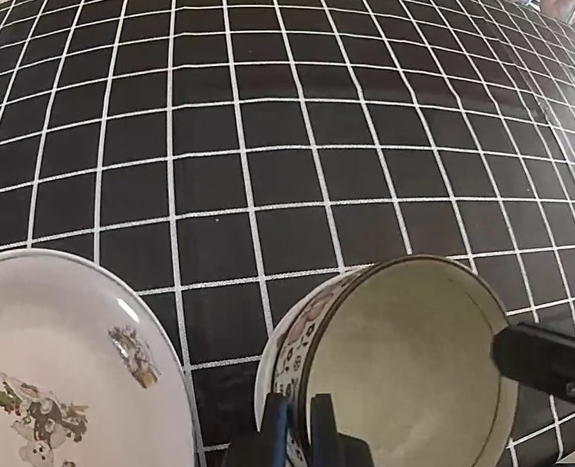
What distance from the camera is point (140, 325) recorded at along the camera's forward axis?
161 mm

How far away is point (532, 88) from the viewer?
34.7cm

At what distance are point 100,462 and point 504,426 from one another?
179 millimetres

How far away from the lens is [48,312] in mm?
169

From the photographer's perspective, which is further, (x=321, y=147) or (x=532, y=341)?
(x=321, y=147)

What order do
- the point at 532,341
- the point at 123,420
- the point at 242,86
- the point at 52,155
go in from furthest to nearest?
the point at 242,86 > the point at 52,155 > the point at 123,420 > the point at 532,341

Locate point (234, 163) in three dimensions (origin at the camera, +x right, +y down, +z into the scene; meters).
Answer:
(-0.032, -0.044, 0.238)

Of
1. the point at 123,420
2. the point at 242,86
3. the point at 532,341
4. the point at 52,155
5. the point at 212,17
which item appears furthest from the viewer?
the point at 212,17

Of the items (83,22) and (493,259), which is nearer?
(493,259)

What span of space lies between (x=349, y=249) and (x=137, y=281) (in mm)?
120

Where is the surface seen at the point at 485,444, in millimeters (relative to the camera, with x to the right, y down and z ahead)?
(75, 77, 118)

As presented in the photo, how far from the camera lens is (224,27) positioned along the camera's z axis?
0.976 ft

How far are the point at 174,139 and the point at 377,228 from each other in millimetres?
138

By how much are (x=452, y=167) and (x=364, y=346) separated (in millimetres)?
190

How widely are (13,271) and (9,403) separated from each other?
0.224 ft

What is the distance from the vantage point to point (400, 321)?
0.432ft

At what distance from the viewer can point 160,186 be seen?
0.224 meters

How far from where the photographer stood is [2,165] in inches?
8.53

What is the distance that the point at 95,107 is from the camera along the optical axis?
0.803 ft

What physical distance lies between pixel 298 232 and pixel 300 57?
0.512 feet

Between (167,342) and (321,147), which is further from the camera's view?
(321,147)

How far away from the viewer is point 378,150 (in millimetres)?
261

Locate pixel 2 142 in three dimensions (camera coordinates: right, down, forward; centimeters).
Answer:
(-20.3, -7.6, 22.4)
